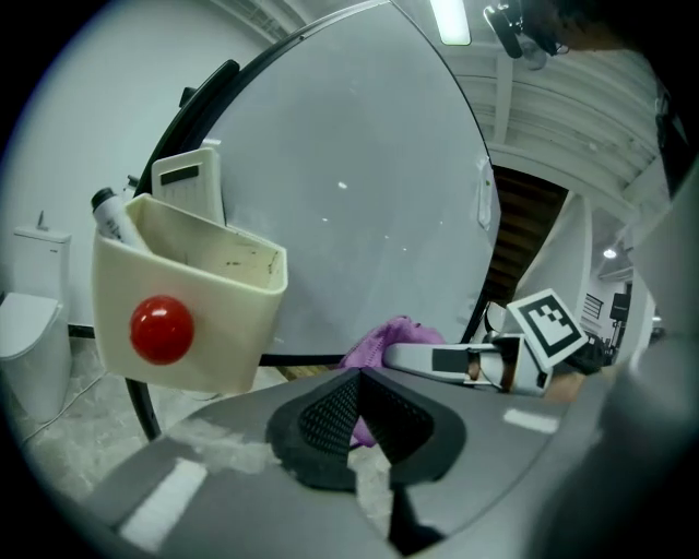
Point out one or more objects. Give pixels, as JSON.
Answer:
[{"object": "cream tray", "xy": [185, 295]}, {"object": "red ball", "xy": [163, 330]}]

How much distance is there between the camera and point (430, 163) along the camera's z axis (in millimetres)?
299

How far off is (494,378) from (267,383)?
1.354m

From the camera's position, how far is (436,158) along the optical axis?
0.305m

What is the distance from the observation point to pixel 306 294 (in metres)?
0.227

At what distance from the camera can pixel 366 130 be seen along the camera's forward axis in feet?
0.646

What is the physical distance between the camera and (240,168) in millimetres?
133

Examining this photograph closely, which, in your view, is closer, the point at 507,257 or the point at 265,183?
the point at 265,183

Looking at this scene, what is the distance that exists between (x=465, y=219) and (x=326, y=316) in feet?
1.755

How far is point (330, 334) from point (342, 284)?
0.090 m

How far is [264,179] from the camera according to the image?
0.497ft

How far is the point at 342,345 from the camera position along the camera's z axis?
301 mm

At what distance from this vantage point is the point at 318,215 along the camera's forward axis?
203mm

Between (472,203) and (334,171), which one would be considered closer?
(334,171)

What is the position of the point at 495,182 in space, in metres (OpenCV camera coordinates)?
(0.734, -0.535, 0.631)

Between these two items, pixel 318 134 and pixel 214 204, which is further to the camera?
pixel 318 134

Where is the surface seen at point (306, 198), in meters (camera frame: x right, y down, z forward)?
(-0.060, -0.106, 0.186)

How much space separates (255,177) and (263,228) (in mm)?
58
